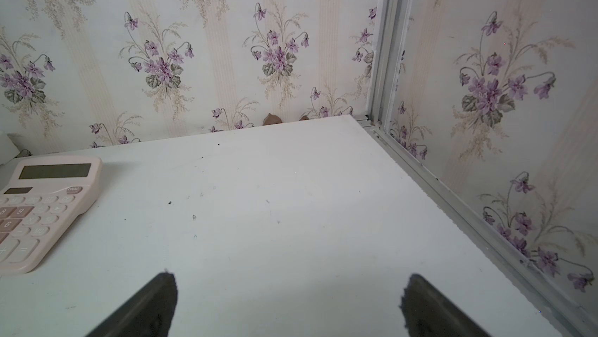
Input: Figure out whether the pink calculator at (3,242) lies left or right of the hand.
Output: Easy: left.
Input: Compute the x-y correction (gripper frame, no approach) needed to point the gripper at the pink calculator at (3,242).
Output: You'd move 30.2 cm left and 10.7 cm down.
